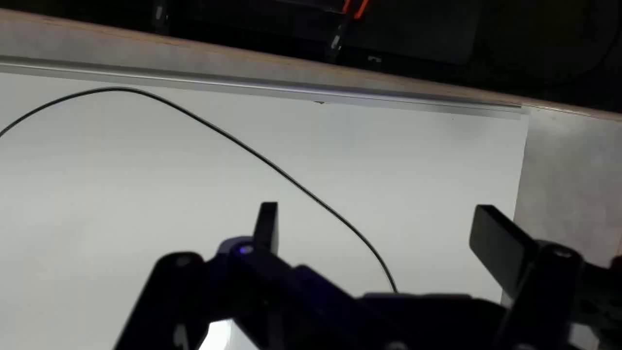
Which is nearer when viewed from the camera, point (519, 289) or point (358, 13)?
point (519, 289)

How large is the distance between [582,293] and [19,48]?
0.66 meters

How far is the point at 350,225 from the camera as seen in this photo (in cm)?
52.0

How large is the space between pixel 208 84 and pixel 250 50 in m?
0.08

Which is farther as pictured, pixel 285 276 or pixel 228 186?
pixel 228 186

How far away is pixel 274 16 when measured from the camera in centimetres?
50.6

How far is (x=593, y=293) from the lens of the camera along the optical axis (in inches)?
4.44

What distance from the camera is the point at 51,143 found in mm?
507

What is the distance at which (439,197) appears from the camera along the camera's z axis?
514 millimetres

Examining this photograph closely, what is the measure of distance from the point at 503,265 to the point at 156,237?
491 millimetres

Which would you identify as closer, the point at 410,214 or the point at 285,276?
the point at 285,276

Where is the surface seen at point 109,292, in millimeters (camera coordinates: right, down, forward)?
(-302, 172, 530)

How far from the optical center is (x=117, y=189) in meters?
0.51

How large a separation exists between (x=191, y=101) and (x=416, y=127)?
318mm

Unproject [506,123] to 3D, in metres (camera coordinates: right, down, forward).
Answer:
(0.272, -0.075, 0.501)

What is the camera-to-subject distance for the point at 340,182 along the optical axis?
511 millimetres

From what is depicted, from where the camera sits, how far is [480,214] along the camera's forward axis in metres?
0.15
